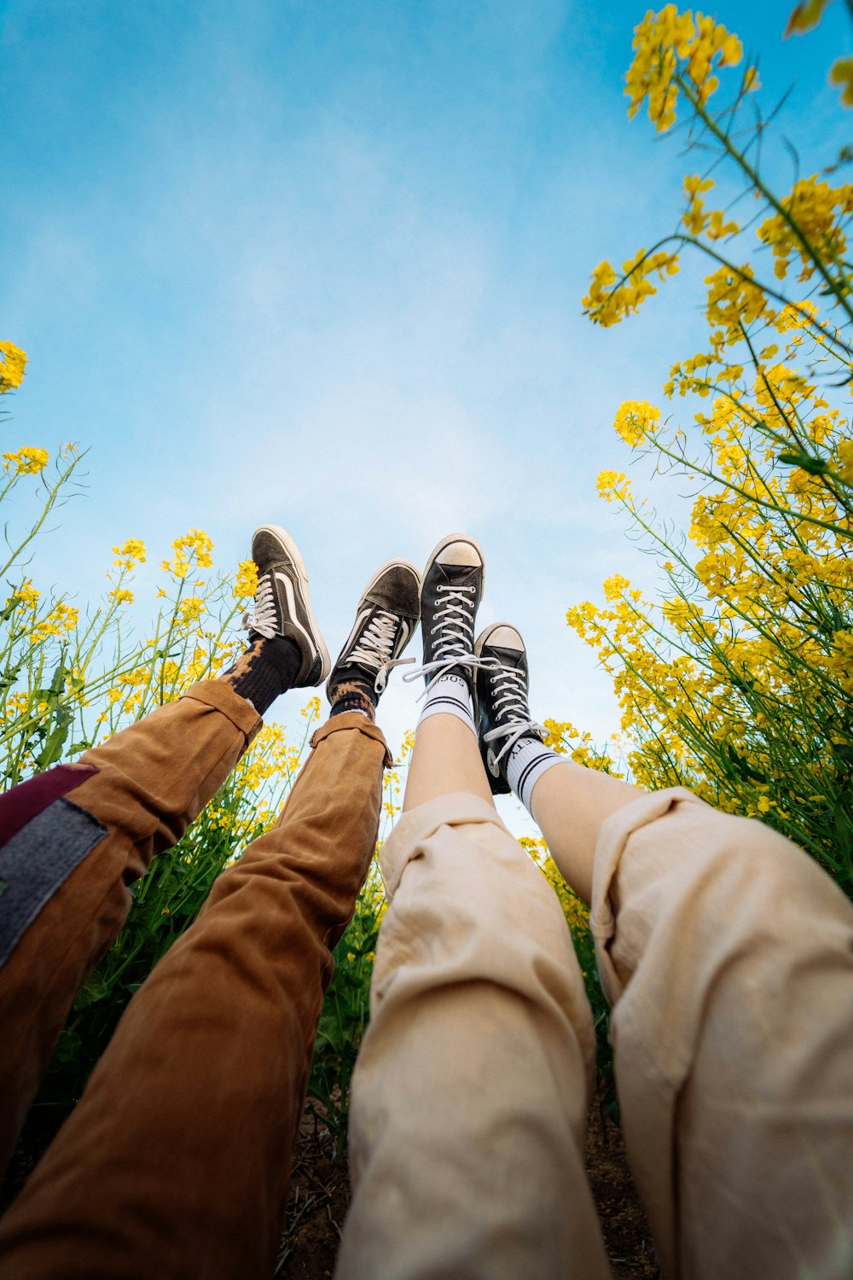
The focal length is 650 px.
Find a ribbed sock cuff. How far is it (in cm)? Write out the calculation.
Position in the image: (265, 671)
Opposite edges: (240, 694), (296, 642)
Apparent size = √((296 − 240)² + (694 − 642)²) = 76 px
Physical size ≈ 9.3 cm
Distance from the camera = focal length × physical size ÷ apparent size = 650 × 9.3 ÷ 76 = 79.5 cm
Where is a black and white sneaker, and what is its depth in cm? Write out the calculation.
Position in the image: (502, 701)
Opposite edges: (501, 622), (502, 794)
Apparent size = √((502 − 501)² + (794 − 622)²) = 172 px
Physical size ≈ 24.4 cm
Distance from the camera = focal length × physical size ÷ apparent size = 650 × 24.4 ÷ 172 = 92.2 cm
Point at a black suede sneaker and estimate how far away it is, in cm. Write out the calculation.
Position in the image: (286, 603)
Opposite edges: (263, 525), (311, 683)
Apparent size = √((311 − 263)² + (683 − 525)²) = 165 px
Physical size ≈ 23.9 cm
Distance from the camera = focal length × physical size ÷ apparent size = 650 × 23.9 ÷ 165 = 94.2 cm
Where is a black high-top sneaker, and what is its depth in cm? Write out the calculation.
Position in the image: (450, 611)
Opposite edges: (445, 675), (456, 534)
Apparent size = √((456 − 445)² + (675 − 534)²) = 141 px
Physical size ≈ 21.9 cm
Distance from the camera = focal length × physical size ÷ apparent size = 650 × 21.9 ÷ 141 = 101.0 cm
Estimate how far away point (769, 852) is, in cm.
38.0
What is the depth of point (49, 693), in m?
0.748
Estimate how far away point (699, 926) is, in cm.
37.1
